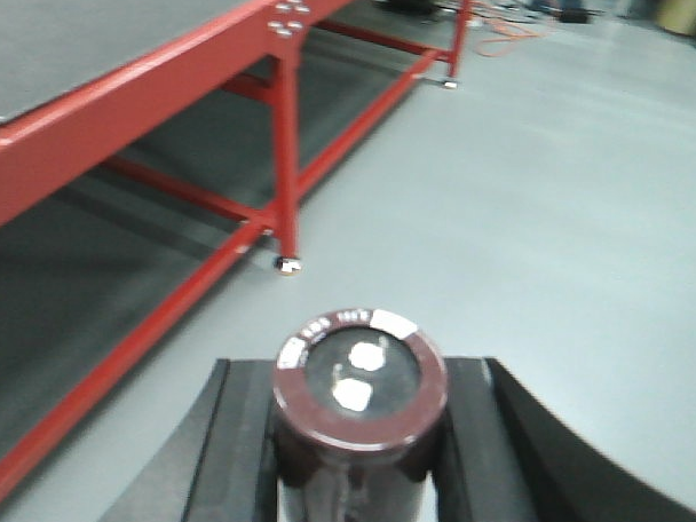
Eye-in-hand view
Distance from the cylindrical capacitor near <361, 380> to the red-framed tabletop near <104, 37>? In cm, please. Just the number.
89.0

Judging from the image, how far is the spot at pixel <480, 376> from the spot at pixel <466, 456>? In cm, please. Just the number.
1.6

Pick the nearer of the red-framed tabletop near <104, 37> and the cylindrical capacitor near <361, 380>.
cylindrical capacitor

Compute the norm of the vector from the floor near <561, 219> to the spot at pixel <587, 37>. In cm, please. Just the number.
164.3

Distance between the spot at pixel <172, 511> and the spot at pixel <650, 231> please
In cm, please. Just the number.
200.0

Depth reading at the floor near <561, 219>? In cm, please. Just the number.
184.0

